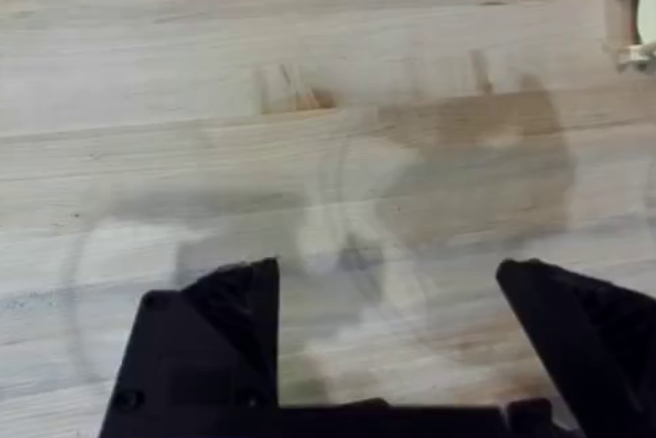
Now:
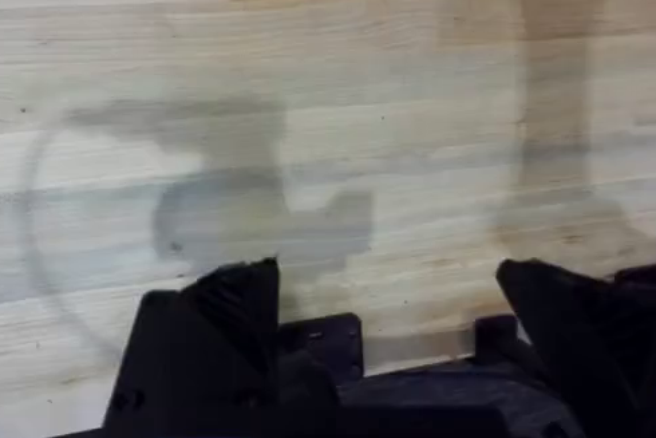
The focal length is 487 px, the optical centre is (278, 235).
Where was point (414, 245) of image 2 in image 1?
[438, 329]
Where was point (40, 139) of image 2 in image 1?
[90, 240]
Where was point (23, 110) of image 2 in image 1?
[76, 215]
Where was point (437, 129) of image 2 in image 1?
[451, 217]
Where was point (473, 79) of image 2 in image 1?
[481, 171]
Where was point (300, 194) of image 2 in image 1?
[325, 282]
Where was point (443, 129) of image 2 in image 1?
[457, 217]
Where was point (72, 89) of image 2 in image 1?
[120, 195]
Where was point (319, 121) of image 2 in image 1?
[339, 214]
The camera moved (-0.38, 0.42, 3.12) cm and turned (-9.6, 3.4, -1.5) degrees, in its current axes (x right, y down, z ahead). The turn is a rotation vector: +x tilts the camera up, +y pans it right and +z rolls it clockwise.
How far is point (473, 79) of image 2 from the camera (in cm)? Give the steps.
Same point in image 1: (481, 171)
Lens distortion: small
Without the rotation = (481, 171) rotated by (9.6, -3.4, 1.5) degrees = (457, 93)
Shift in x = 457 − 473 = -16 px
Pixels from centre = 457 − 278 = 179 px
Depth = (focal length × move right − pixels from centre × move ahead) ÷ shift = (487 × (-0.38) − 179 × 3.12) ÷ (-16) = (-185.06 − 558.48) ÷ (-16) = -743.54 ÷ (-16) = 46.5 cm
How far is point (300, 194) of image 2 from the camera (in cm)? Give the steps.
Same point in image 1: (325, 282)
Lens distortion: small
Without the rotation = (325, 282) rotated by (9.6, -3.4, 1.5) degrees = (296, 201)
Shift in y = 201 − 194 = 7 px, too small to triangulate
Depth by eye ≈ 44.5 cm
